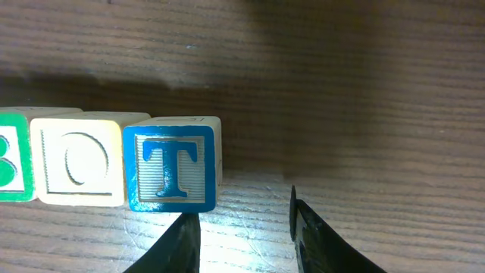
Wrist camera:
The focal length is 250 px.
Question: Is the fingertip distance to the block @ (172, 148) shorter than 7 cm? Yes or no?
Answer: Yes

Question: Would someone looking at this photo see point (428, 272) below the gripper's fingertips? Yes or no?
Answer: Yes

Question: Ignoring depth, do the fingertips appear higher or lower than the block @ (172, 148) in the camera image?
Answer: Lower

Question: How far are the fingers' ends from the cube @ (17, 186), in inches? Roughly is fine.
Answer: ~3 in

